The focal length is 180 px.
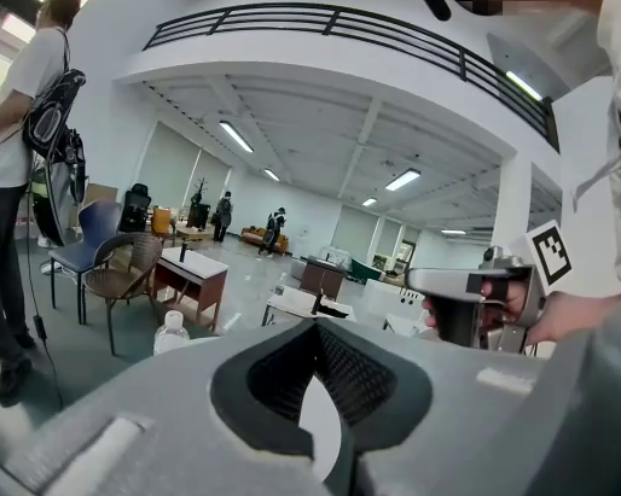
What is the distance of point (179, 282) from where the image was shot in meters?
1.59

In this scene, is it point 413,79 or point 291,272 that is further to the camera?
point 291,272

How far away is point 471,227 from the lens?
3.86 metres

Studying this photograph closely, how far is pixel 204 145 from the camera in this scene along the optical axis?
12.722 feet

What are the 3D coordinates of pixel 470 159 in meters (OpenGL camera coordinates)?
(2.227, 1.179, -1.845)

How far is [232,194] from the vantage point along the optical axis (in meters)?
4.86

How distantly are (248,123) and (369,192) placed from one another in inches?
128.57

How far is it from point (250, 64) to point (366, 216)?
436.1cm

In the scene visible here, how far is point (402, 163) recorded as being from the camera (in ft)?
9.04

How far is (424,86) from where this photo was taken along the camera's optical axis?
1.03 meters

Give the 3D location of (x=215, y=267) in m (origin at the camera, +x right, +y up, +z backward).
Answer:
(-0.890, -0.193, -1.629)

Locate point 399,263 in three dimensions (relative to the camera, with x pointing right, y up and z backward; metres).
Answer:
(2.459, -0.471, -4.780)

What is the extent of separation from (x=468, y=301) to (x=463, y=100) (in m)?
2.00

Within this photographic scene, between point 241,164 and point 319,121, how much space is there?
3.62m

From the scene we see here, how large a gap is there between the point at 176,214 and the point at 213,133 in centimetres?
224.1

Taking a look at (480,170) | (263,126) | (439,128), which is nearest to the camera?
(439,128)

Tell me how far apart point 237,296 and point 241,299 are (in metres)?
0.11

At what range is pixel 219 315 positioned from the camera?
2142mm

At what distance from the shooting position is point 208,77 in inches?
57.37

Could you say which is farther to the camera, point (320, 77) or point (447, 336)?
point (320, 77)

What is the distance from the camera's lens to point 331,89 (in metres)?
1.58

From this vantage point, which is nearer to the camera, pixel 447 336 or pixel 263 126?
pixel 447 336

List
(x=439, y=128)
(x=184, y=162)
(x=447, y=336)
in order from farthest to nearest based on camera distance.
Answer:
(x=184, y=162)
(x=439, y=128)
(x=447, y=336)
